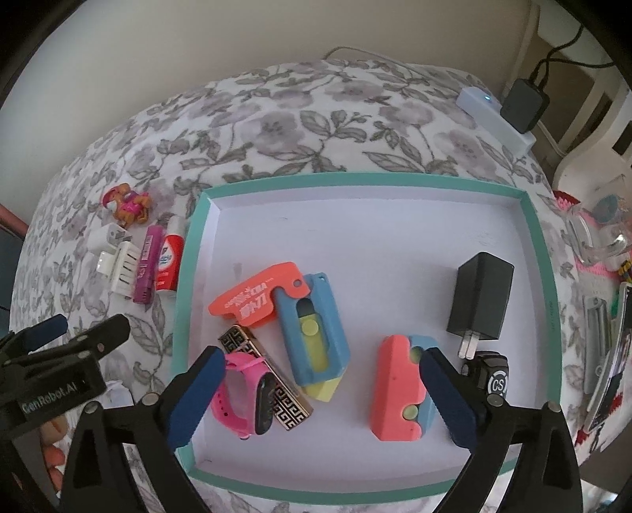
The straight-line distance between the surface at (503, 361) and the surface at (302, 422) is 0.146 m.
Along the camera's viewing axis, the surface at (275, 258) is 0.186 m out.
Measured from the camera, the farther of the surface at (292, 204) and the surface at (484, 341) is the surface at (292, 204).
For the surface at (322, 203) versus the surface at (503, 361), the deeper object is the surface at (322, 203).
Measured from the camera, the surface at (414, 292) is 0.168 m away.
